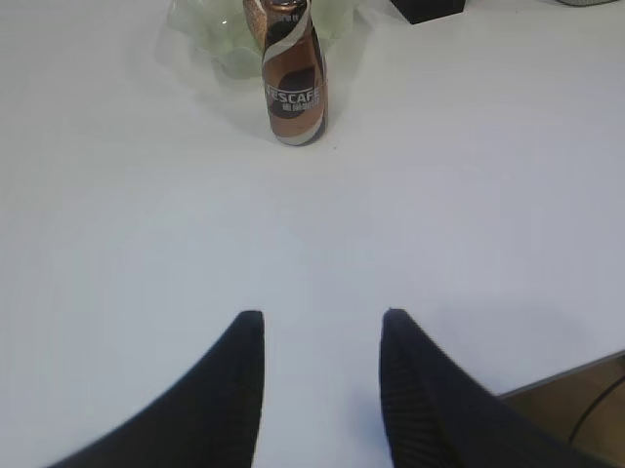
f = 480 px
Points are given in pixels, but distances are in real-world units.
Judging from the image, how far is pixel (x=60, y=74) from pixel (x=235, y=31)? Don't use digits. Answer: eight inches
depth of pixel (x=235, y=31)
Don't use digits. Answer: twenty-three inches
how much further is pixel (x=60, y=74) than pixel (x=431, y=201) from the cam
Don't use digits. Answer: five inches
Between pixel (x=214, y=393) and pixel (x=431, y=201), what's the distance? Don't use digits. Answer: fourteen inches
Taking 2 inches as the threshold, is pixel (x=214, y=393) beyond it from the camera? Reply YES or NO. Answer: YES
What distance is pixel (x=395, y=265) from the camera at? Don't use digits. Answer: fifteen inches
